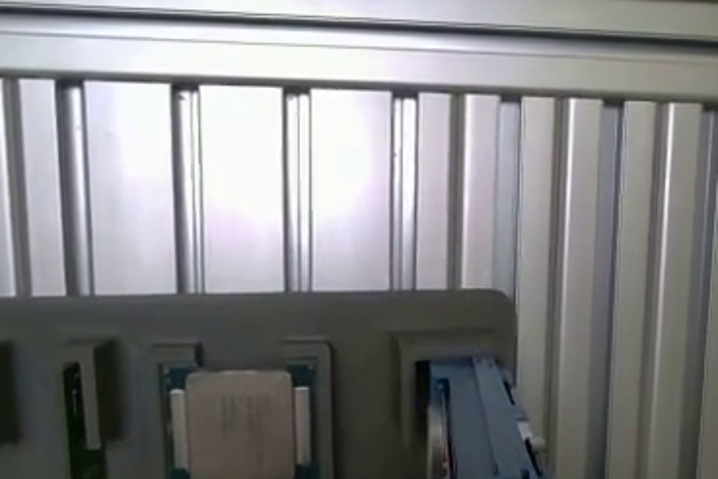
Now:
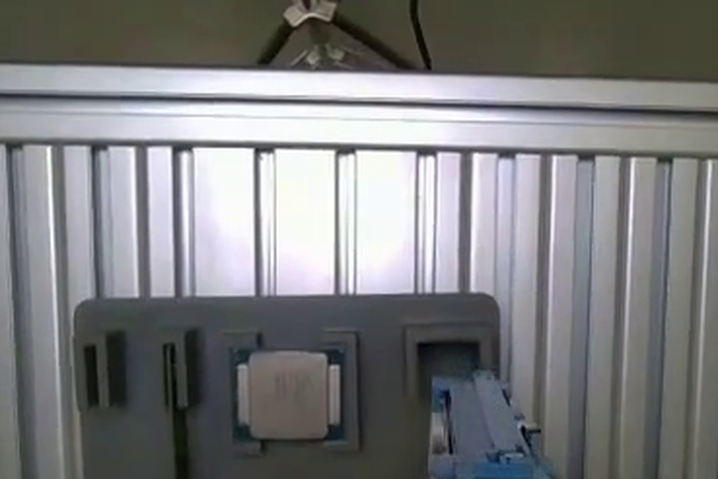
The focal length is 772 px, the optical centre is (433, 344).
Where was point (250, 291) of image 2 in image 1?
[169, 286]
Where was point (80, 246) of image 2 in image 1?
out of view
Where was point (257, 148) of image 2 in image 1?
[176, 84]
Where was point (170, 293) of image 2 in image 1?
[60, 289]
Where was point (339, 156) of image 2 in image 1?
[288, 97]
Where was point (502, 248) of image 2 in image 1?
[504, 223]
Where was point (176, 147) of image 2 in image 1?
[61, 80]
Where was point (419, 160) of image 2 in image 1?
[394, 103]
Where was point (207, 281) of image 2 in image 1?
[109, 272]
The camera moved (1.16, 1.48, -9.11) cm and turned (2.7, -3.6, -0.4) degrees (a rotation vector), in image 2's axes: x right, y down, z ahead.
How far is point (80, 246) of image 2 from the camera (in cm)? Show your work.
Same point in image 1: out of view, so can't triangulate
Estimated depth ≈ 37.1 cm
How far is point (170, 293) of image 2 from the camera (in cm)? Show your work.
Same point in image 1: (60, 289)
Lens distortion: small
With the camera's turn undone = (60, 289) rotated by (-2.7, 3.6, 0.4) degrees = (119, 324)
Parallax in x = 119 − 170 = -51 px
Pixels from centre = 119 − 433 = -314 px
Depth = (focal length × move right − pixels from centre × move ahead) / parallax = (772 × 1.16 − (-314) × (-9.11)) / (-51) = (895.52 − 2860.54) / (-51) = -1965.02 / (-51) = 38.5 cm
